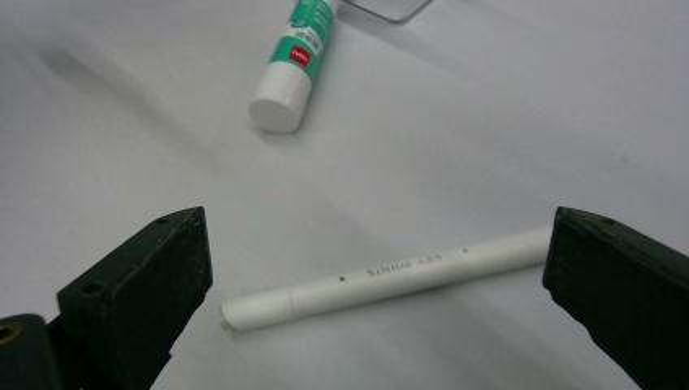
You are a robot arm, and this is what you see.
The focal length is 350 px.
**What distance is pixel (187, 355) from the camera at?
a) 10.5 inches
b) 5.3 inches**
b

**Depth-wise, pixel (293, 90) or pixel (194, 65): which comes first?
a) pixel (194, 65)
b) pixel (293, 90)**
b

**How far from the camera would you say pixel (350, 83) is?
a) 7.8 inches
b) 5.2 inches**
a

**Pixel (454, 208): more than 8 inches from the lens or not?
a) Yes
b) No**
b

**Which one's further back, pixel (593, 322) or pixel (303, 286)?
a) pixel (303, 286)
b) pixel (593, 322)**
a

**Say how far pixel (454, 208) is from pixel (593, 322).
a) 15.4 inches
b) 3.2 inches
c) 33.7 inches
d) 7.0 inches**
b

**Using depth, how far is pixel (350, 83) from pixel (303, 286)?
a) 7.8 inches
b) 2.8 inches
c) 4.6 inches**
c

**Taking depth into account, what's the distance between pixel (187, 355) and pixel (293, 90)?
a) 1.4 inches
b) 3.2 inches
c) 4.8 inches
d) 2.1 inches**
c

